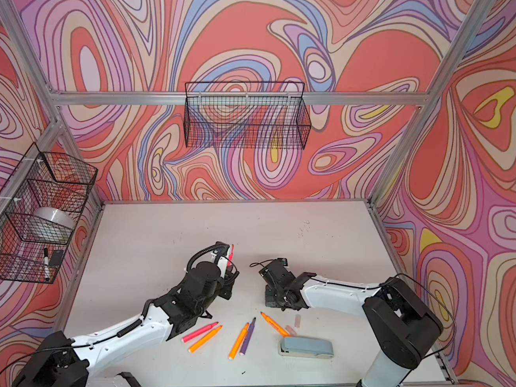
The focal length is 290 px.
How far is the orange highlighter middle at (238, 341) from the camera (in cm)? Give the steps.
Physical span ≈ 12.0 cm
Edge pixels: (230, 360), (247, 322)
Span in pixels = sqrt((247 - 230)^2 + (360 - 322)^2) = 42 px
Distance = focal length * physical span / span in pixels = 290 * 12.0 / 42 = 82.9 cm
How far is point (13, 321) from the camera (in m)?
0.762
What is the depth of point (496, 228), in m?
0.714
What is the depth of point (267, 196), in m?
1.272
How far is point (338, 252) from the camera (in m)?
1.075
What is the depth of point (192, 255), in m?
0.585
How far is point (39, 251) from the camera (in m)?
0.756
